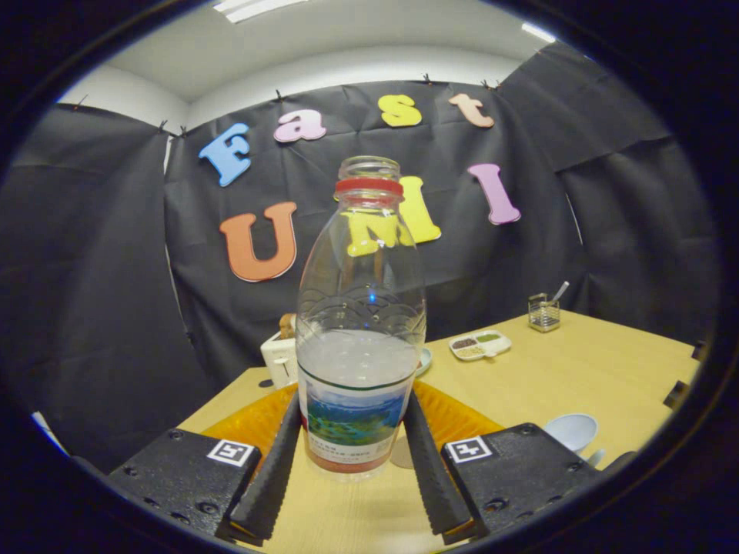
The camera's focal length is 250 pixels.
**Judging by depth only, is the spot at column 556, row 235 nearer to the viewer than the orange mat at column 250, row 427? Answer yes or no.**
no

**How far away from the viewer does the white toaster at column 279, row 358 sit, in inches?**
19 inches

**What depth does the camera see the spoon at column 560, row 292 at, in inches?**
22 inches

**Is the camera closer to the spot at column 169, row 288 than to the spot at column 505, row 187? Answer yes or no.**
yes

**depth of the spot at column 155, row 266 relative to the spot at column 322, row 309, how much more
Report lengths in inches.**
23 inches

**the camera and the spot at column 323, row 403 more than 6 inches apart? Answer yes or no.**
no

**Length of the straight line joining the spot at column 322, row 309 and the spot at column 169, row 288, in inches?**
38 inches

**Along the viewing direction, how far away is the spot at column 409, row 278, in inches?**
4 inches

